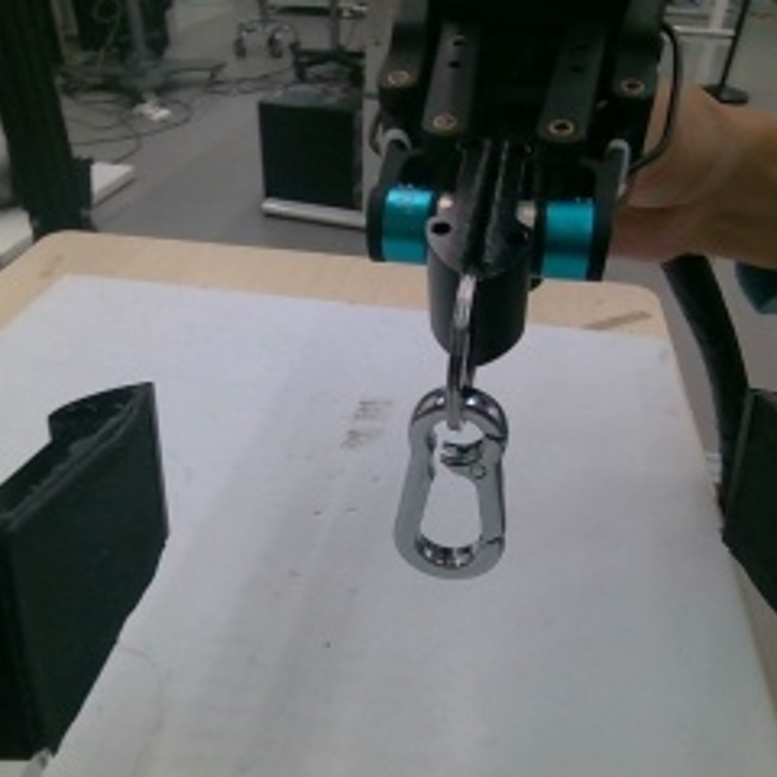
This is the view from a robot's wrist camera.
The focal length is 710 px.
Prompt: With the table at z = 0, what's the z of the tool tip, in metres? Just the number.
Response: 0.221

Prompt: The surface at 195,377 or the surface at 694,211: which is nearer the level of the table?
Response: surface at 195,377

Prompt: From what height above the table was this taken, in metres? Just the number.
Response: 0.296

